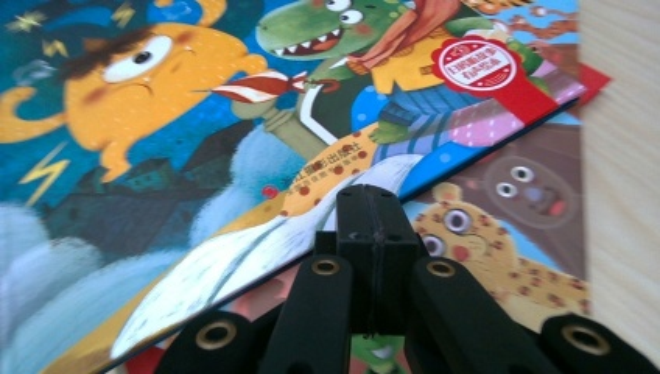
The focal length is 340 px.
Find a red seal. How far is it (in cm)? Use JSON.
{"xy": [477, 66], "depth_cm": 14.7}
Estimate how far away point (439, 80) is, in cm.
13.7
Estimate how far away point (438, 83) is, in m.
0.136
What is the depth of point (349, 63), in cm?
15.0
